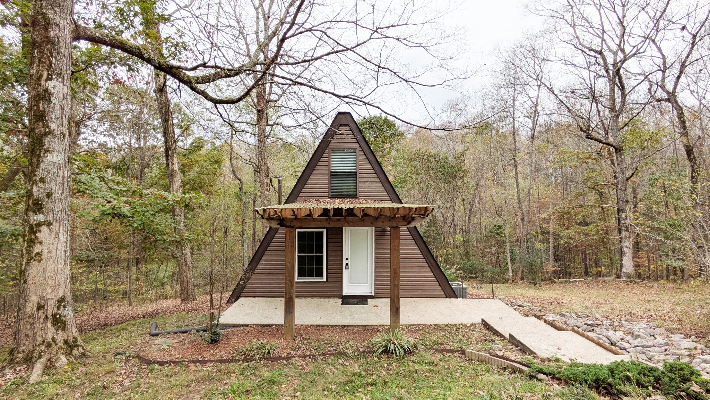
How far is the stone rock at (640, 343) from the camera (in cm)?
429.3
